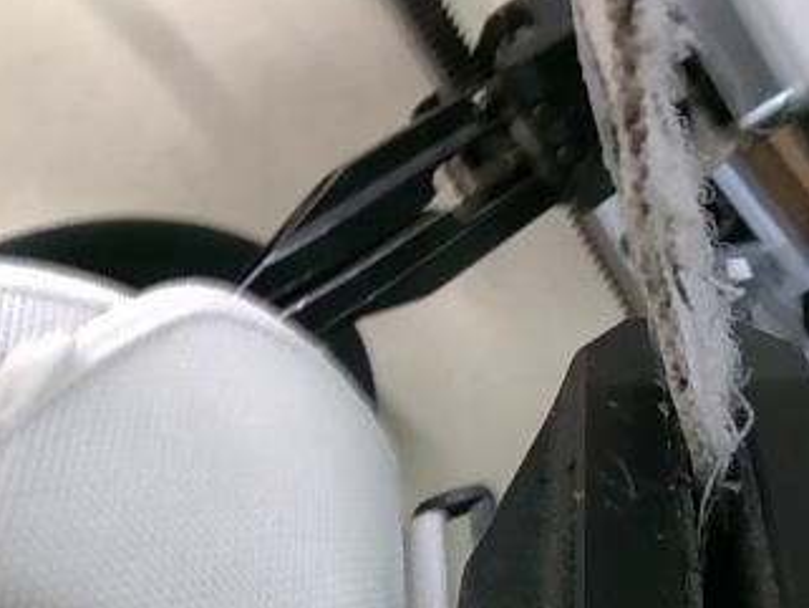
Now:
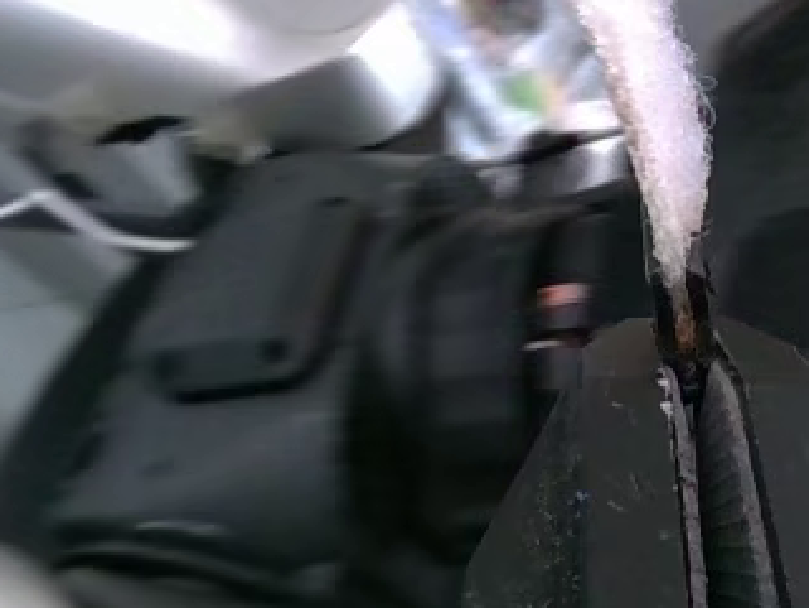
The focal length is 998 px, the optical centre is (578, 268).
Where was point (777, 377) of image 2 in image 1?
on the gripper
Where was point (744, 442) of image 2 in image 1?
on the gripper
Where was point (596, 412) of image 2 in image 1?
on the gripper
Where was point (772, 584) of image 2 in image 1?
on the gripper
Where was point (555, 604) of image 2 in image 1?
on the gripper
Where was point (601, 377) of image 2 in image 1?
on the gripper
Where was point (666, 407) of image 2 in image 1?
on the gripper
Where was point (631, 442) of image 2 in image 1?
on the gripper
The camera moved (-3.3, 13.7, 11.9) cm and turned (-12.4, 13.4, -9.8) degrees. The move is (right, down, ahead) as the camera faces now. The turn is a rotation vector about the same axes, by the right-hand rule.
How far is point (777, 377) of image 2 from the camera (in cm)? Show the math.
Same point in image 1: it moves with the camera, so can't triangulate
Estimated depth ≈ 8.2 cm
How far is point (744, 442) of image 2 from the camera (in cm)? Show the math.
Same point in image 1: it moves with the camera, so can't triangulate
Estimated depth ≈ 7.7 cm
